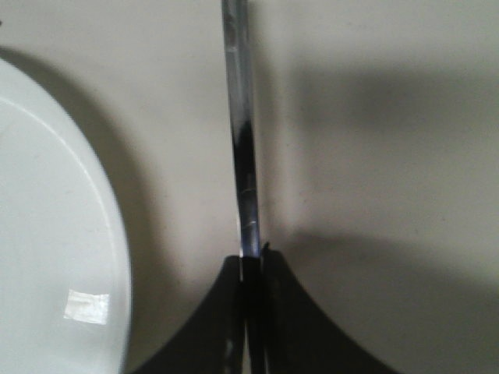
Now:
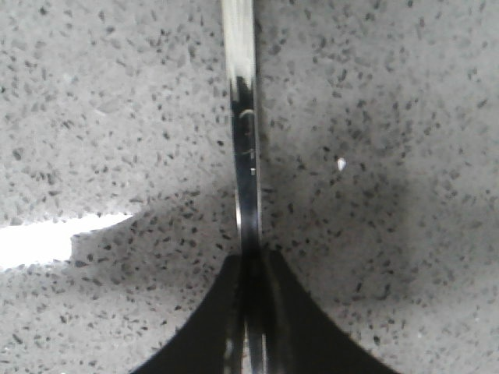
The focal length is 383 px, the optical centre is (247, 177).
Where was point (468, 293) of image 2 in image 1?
out of view
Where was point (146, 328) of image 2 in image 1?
out of view
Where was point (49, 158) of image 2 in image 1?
out of view
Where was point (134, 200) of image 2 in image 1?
out of view
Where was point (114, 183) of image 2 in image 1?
out of view
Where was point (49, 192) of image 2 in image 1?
out of view
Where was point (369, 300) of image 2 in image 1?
out of view
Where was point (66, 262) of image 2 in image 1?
out of view
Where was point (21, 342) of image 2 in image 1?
out of view
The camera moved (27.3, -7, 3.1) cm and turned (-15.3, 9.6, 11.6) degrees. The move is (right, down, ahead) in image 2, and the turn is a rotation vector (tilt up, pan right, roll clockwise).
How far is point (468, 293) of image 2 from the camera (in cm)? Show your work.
In image 1: out of view, so can't triangulate
Estimated depth: about 13.2 cm
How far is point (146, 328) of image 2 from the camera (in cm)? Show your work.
In image 1: out of view, so can't triangulate
Estimated depth: about 12.5 cm
